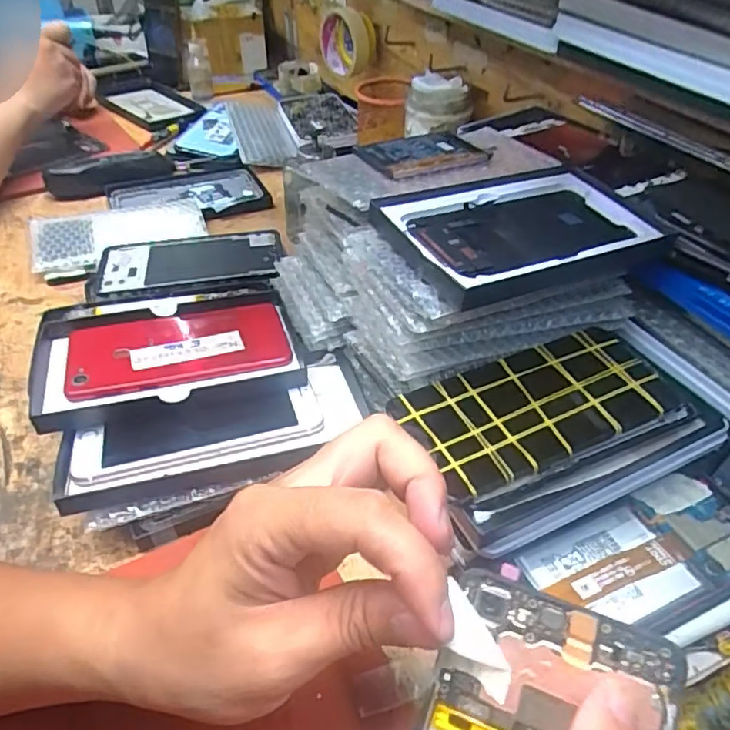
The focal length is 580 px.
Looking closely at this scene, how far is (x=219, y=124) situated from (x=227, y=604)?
0.719 metres

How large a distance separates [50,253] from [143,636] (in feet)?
1.485

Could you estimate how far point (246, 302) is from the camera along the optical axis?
0.460 meters

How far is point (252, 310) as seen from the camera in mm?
457

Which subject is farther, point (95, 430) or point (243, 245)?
point (243, 245)

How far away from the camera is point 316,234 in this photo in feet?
1.456

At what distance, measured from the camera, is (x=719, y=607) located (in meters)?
0.297

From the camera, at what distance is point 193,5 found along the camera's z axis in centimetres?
91.9

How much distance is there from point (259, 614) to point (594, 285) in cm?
29.1

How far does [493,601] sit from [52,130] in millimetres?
800

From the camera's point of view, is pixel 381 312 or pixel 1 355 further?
pixel 1 355

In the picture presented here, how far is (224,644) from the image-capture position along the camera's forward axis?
0.192 m

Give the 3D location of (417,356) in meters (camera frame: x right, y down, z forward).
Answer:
(0.032, -0.005, 0.351)

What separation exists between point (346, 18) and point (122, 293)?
0.492 metres

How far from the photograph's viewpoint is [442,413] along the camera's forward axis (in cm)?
33.1

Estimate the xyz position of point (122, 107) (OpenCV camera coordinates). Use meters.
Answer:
(-0.360, -0.383, 0.857)

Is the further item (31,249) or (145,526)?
(31,249)

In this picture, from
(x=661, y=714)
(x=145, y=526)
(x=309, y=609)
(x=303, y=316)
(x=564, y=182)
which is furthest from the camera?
(x=303, y=316)

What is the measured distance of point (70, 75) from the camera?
676 millimetres

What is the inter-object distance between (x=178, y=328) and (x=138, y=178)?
323 millimetres

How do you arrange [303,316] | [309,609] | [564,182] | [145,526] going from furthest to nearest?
[303,316] > [564,182] > [145,526] > [309,609]

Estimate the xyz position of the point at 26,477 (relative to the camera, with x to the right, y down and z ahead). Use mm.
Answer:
(-224, 74, 382)

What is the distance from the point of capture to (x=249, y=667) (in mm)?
191
